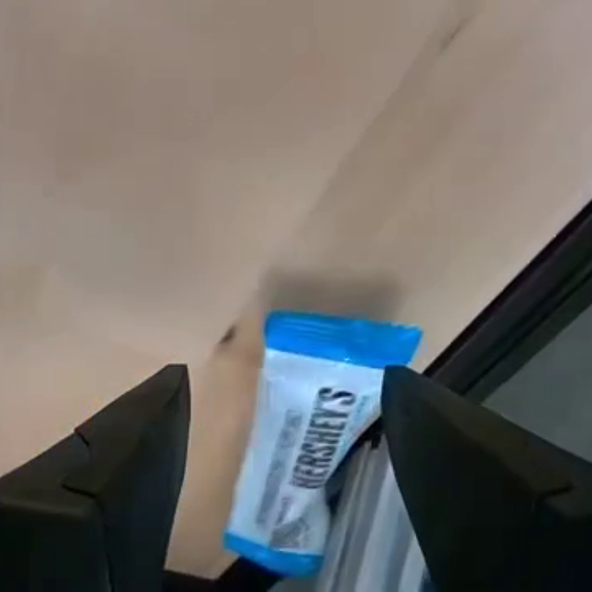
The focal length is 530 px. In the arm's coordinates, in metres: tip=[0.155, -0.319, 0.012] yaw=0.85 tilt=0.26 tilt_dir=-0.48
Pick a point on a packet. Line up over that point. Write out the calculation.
Packet: at (329, 352)
Going straight down, the gripper lands at: (281, 334)
Error right in the image ~ 0.012 m
Error up in the image ~ -0.004 m
Image right, in the arm's axes = (cos(yaw), sin(yaw)) = (cos(0.85), sin(0.85)) = (0.660, 0.751)
Image up, in the arm's axes = (-sin(yaw), cos(yaw)) = (-0.751, 0.660)
Move = error right * image right + error up * image up = 0.012 * (0.660, 0.751) + (-0.004) * (-0.751, 0.660) = (0.011, 0.006) m
Target = tip + move = (0.155, -0.319) + (0.011, 0.006) = (0.166, -0.313) m
Length of the move = sqrt(0.011**2 + 0.006**2) = 0.013 m
Lined up already (within 0.02 m)? 0.013 < 0.02, so yes
